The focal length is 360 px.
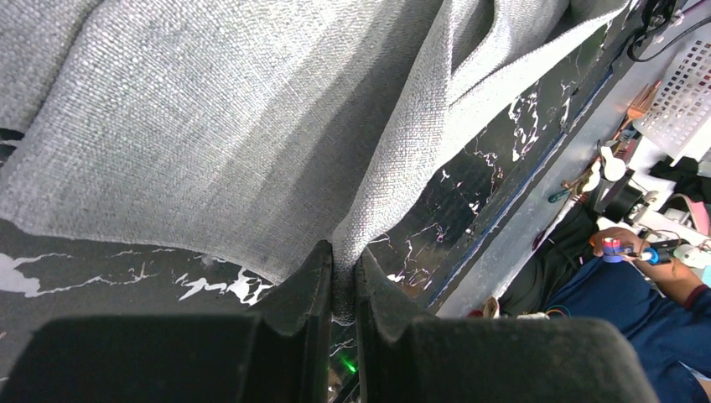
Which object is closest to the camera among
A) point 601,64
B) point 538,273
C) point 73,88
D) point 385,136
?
point 73,88

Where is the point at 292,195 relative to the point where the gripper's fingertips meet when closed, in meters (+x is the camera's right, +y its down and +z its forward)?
(-0.024, -0.022, 0.017)

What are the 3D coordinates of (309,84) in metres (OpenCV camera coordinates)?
(-0.015, -0.045, 0.136)

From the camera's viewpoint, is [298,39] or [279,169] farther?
[279,169]

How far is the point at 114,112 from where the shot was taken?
0.282 feet

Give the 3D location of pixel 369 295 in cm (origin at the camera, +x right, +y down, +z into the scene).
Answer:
(0.5, 2.2, 9.0)

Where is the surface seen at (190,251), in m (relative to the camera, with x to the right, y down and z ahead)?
(-0.065, 0.019, 0.148)

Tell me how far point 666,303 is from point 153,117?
1.32 m

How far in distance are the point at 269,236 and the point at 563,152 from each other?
1.508 feet

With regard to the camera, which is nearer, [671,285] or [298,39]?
[298,39]

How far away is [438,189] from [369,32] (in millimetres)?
159

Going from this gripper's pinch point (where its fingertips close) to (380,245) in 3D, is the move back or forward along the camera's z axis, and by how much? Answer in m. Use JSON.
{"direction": "forward", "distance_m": 0.113}

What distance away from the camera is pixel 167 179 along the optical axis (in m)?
0.11

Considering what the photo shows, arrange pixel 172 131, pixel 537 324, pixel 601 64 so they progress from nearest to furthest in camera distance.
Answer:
pixel 537 324
pixel 172 131
pixel 601 64

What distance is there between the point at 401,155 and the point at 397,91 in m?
0.05

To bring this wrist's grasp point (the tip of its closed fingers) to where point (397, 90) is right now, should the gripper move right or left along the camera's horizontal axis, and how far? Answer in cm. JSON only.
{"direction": "right", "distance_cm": 2.5}

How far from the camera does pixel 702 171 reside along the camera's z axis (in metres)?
1.91

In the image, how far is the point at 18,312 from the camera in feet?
0.37

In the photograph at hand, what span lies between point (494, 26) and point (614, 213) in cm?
107.1

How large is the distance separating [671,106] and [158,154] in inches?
34.29

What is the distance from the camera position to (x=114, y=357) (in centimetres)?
3.1

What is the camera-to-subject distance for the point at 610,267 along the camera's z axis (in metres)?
1.03

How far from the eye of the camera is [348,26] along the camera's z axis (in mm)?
133

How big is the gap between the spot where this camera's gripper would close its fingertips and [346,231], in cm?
1.3

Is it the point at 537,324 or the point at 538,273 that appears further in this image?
the point at 538,273

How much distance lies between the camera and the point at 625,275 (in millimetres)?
1012

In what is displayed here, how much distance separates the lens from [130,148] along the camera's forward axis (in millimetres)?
95
